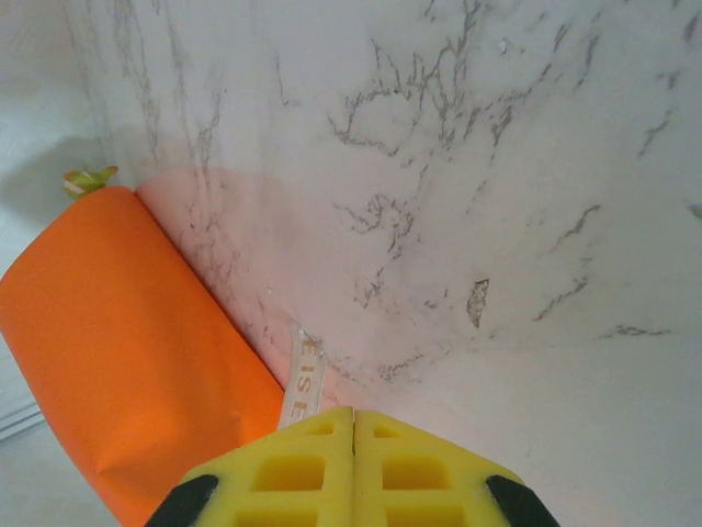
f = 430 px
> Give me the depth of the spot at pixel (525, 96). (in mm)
About 75 mm.
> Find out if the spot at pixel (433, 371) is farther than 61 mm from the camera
Yep.
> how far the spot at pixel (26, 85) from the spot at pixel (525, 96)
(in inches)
About 17.1 in.
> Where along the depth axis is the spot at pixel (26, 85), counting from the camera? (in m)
About 0.361 m.
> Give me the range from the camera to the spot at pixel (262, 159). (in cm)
About 16.4 cm.
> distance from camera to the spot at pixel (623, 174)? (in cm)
About 6.7 cm.
